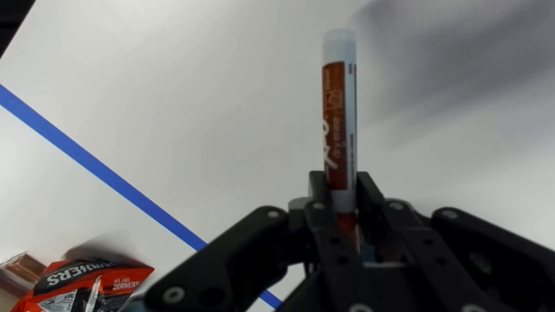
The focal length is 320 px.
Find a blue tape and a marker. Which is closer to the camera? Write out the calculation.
Blue tape: pixel (16, 106), depth: about 29.4 cm
Marker: pixel (340, 41), depth: about 14.9 cm
Comparison: 14.9 < 29.4
Answer: marker
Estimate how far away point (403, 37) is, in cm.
20.8
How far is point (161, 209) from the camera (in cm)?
35.9
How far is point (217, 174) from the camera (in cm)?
31.2
